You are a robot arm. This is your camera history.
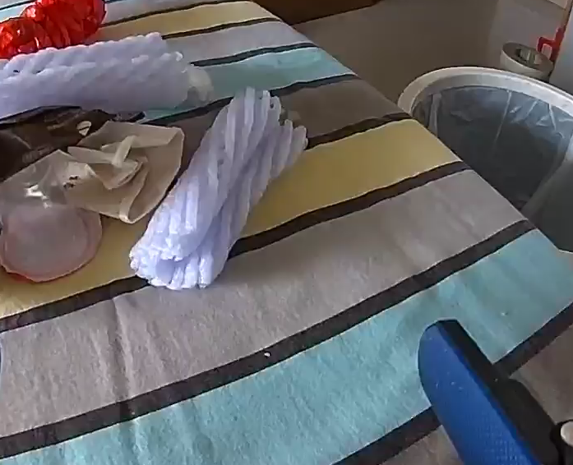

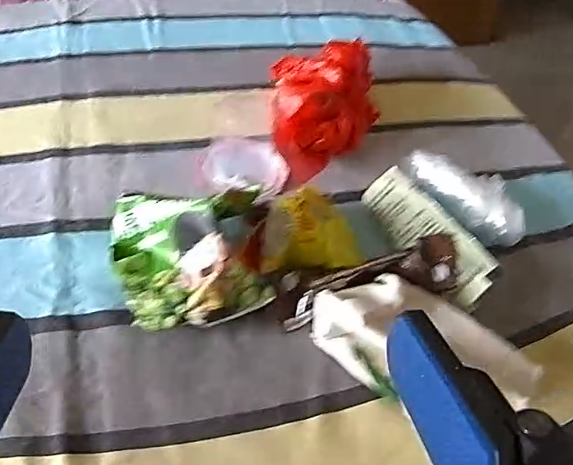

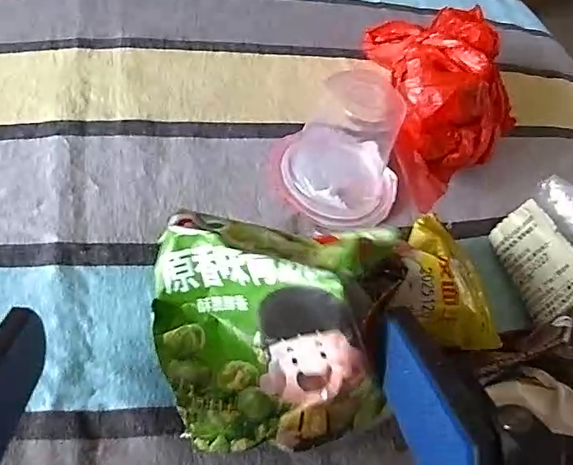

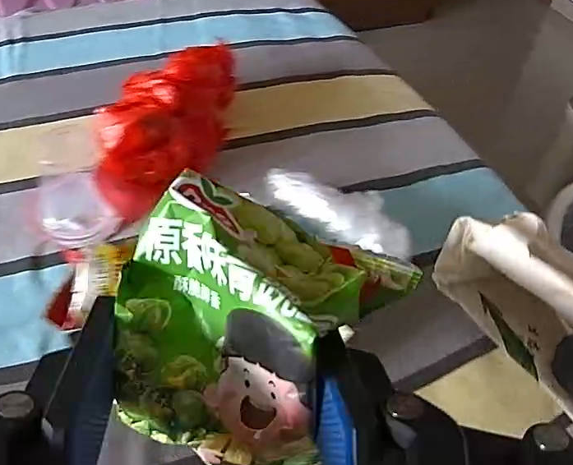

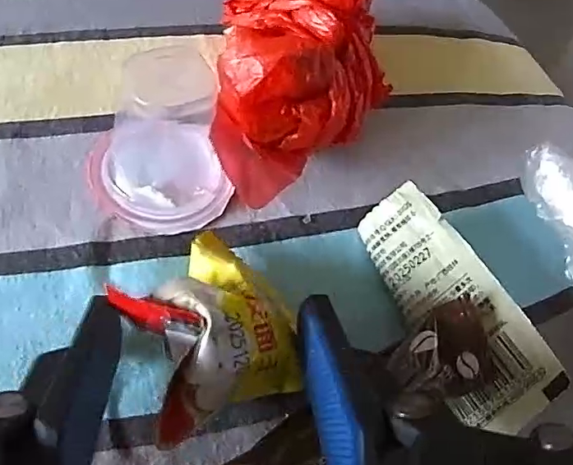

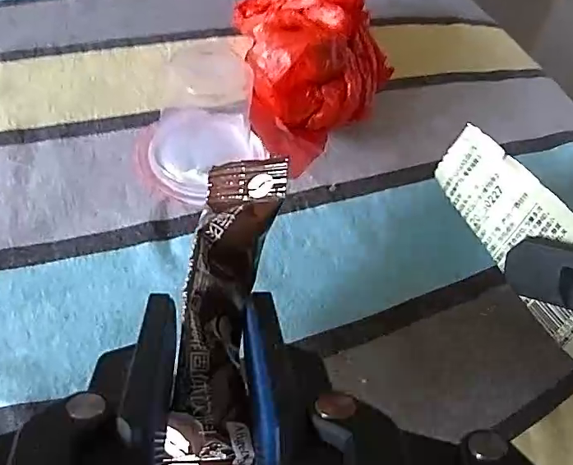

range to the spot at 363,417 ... 8.1 centimeters
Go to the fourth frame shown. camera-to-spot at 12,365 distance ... 16.9 centimeters
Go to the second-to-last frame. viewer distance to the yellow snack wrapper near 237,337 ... 10.5 centimeters
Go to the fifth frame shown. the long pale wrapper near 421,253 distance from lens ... 14.9 centimeters
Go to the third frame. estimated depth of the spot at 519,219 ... 17.9 centimeters
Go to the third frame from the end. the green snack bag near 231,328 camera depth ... 10.8 centimeters
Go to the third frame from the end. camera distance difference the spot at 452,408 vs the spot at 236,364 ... 8.3 centimeters
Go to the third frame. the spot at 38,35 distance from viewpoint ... 18.9 centimeters
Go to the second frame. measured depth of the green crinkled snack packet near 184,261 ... 19.0 centimeters
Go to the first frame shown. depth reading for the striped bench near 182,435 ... 15.6 centimeters
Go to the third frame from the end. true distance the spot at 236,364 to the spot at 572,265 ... 10.1 centimeters
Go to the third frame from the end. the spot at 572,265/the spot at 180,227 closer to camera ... The spot at 180,227
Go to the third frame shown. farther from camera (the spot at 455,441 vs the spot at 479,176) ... The spot at 479,176
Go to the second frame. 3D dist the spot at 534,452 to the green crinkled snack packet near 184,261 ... 14.6 centimeters
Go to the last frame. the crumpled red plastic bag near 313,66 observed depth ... 15.6 centimeters
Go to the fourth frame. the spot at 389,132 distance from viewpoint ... 30.5 centimeters
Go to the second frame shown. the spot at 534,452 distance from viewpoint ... 7.2 centimeters
